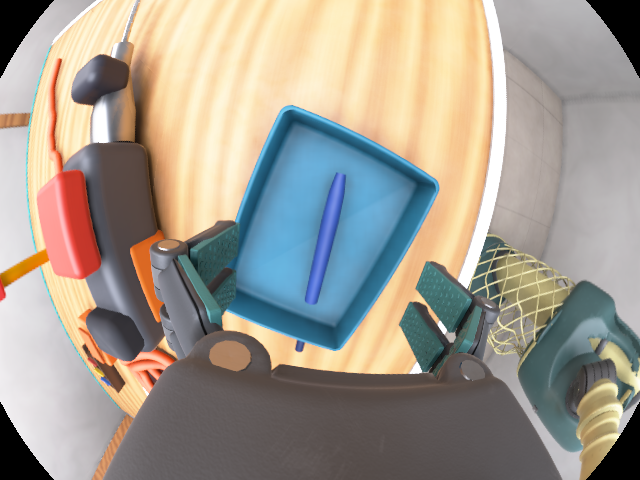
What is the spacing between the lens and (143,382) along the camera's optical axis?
325mm

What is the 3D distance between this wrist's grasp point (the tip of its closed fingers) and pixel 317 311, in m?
0.156

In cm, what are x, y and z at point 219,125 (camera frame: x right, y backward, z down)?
(-11.3, -20.2, -12.9)

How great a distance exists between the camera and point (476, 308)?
72 mm

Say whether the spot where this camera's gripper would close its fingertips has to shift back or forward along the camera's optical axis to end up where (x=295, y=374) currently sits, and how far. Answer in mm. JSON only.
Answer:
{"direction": "back", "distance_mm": 89}

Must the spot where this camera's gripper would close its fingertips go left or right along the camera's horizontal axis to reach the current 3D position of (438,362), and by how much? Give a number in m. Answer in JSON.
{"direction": "right", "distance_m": 0.057}

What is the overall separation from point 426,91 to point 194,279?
27.7 cm

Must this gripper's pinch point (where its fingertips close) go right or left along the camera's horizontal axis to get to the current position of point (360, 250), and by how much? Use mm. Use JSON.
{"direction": "right", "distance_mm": 41}

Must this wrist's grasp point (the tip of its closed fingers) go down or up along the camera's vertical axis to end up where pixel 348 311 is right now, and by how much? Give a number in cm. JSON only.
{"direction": "down", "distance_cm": 6.4}

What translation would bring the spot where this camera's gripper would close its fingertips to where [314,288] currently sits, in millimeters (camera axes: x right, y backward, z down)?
(-11, -112, 30)

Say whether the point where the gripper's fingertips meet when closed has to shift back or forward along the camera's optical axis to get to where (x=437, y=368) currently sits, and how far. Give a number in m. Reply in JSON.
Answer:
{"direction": "back", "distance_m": 0.050}

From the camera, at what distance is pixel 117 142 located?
0.485ft

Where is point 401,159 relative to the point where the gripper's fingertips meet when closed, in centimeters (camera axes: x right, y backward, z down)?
(6.5, -4.2, -9.4)

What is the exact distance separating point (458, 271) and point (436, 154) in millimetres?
162

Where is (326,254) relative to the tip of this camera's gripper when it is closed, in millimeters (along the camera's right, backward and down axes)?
(2, -99, -10)

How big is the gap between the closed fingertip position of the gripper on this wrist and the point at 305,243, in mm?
116

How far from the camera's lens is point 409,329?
4.80 inches

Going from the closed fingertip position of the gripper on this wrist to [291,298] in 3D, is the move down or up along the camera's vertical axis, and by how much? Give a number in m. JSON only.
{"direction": "down", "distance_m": 0.048}

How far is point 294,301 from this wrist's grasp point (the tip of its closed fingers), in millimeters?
151

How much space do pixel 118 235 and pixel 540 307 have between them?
1225 millimetres
